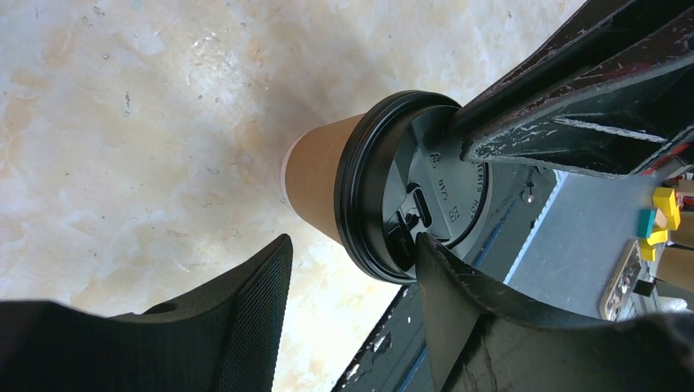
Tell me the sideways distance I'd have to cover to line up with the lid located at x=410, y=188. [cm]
I'd say 2.3 cm right.
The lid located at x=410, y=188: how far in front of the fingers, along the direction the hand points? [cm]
Still 1.2 cm.
